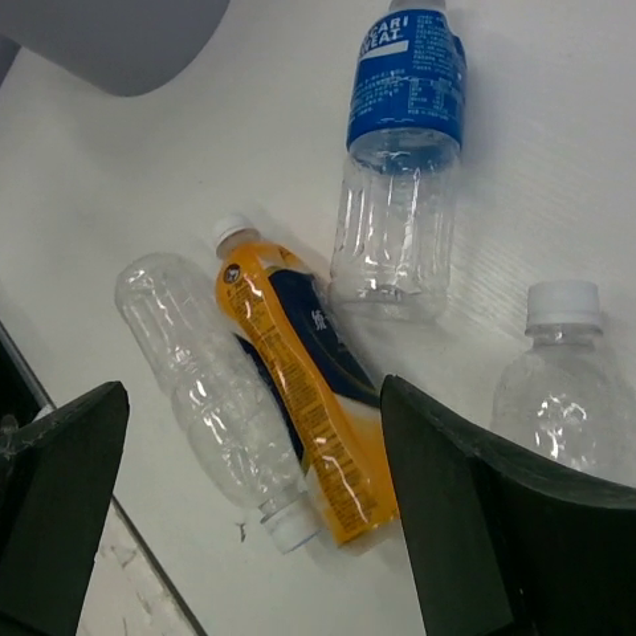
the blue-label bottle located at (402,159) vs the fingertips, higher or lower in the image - Higher.
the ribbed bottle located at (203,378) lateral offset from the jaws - 0.036 m left.
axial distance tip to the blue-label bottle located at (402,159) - 0.172 m.
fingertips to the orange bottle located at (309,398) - 0.131 m.
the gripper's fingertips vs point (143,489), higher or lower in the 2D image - Higher.
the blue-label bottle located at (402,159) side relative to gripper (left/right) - Right.
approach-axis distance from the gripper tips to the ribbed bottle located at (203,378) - 0.101 m.
